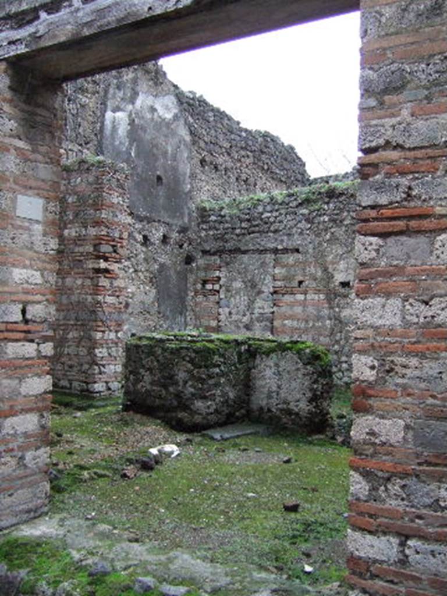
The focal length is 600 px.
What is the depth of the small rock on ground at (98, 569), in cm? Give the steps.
Edges: (88, 570), (111, 569)
Physical size ≈ 12.4 cm
Apparent size = √((111 - 88)² + (570 - 569)²) = 23 px
Depth = focal length × physical size / apparent size = 600 × 12.4 / 23 = 323.5 cm
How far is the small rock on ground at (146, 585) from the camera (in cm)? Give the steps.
Edges: (133, 585), (156, 585)
Physical size ≈ 11.7 cm
Apparent size = 156 - 133 = 23 px
Depth = focal length × physical size / apparent size = 600 × 11.7 / 23 = 305.2 cm
